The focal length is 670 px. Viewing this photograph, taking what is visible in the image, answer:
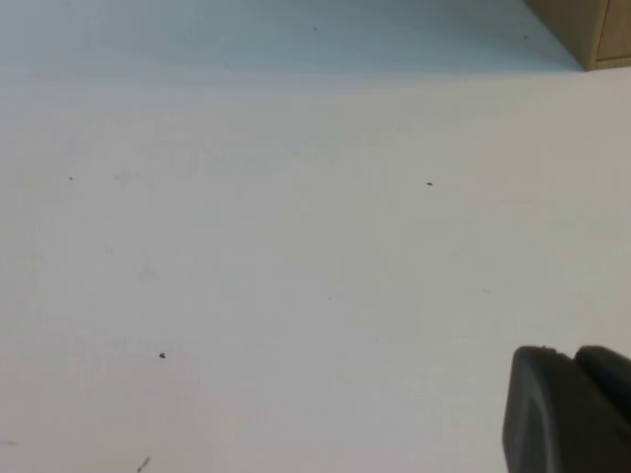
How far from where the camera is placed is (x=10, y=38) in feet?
1.624

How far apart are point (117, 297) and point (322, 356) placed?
0.097 m

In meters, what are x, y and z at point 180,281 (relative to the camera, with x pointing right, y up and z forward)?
(-0.059, -0.020, 0.296)

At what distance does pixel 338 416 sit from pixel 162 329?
0.275 feet

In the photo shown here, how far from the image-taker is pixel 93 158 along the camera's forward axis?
1.220 ft

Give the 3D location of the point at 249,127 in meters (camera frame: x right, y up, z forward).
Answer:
(-0.037, 0.062, 0.381)

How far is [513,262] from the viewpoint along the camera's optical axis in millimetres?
286

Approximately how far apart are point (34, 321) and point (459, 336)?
176 mm

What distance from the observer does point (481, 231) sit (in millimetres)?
302

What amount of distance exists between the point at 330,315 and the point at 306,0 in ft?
0.990

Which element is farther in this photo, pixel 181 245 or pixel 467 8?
pixel 467 8

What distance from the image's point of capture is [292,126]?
37.8cm

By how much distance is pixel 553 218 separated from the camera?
0.997 feet

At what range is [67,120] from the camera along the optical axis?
40.4cm

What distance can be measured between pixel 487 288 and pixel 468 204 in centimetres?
5.3

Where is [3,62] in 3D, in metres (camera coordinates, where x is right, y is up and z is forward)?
(-0.213, 0.119, 0.467)

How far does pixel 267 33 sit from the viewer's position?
46.3 centimetres

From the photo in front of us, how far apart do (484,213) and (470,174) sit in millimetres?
29

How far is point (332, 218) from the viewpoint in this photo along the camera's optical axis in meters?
0.318

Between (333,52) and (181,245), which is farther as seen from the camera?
(333,52)
